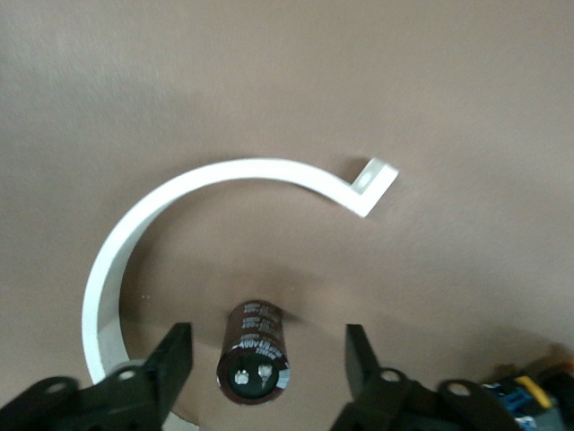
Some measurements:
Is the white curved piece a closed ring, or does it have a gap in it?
It has a gap

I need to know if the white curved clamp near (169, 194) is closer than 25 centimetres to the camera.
Yes

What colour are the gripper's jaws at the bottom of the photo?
The gripper's jaws are black.

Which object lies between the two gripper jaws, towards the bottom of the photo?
A dark cylindrical capacitor

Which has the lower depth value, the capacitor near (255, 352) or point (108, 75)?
The capacitor near (255, 352)

